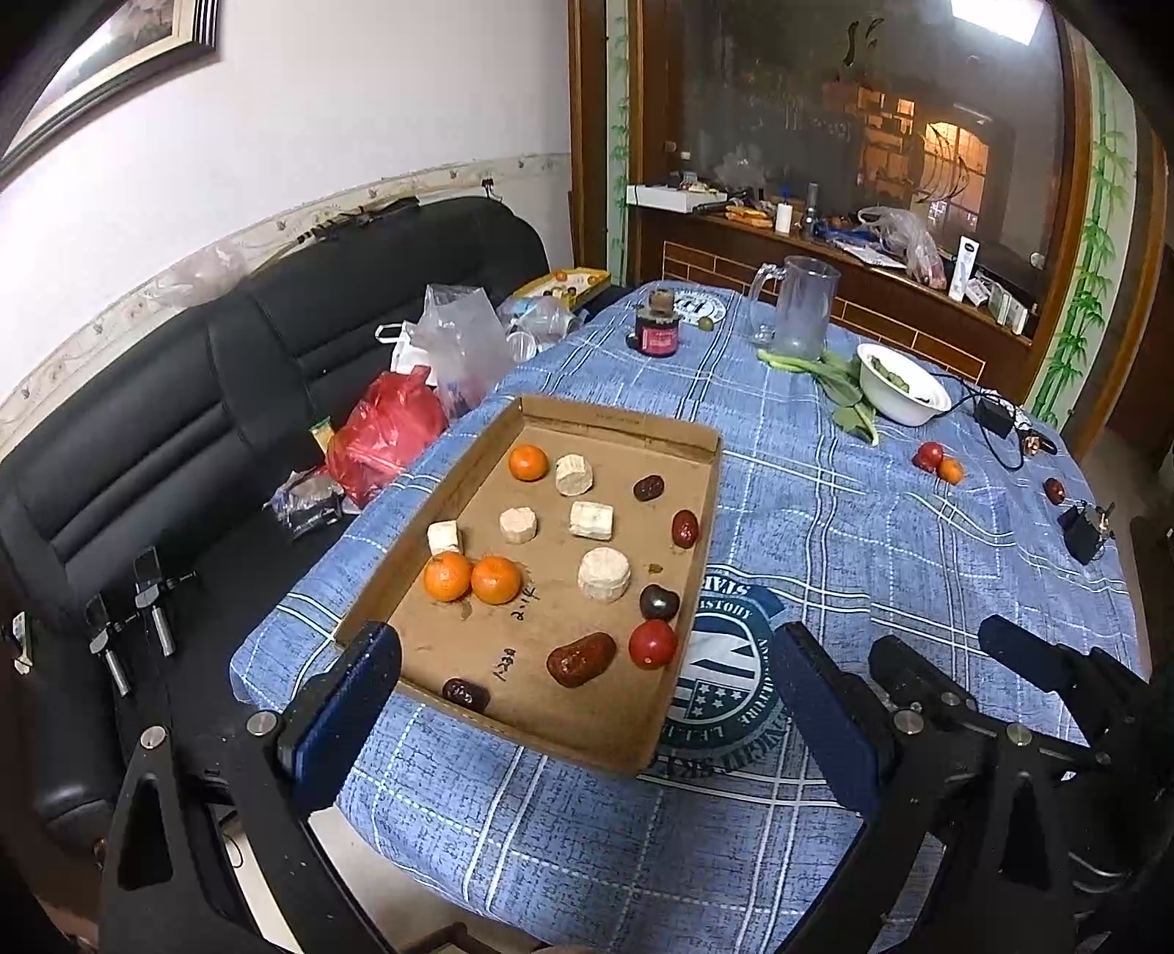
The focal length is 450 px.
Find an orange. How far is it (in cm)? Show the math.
Pixel: (495, 574)
Edges: (471, 580), (522, 580)
Span in pixels = 522 - 471 = 51 px
Actual span ≈ 3.4 cm
Depth = focal length * actual span / span in pixels = 450 * 3.4 / 51 = 30.0 cm
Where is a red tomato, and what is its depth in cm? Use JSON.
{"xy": [654, 641], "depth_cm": 26.3}
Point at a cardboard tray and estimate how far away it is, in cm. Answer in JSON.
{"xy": [605, 723], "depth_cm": 24.5}
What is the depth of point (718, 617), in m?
0.298
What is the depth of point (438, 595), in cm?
29.0
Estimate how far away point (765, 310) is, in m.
0.690
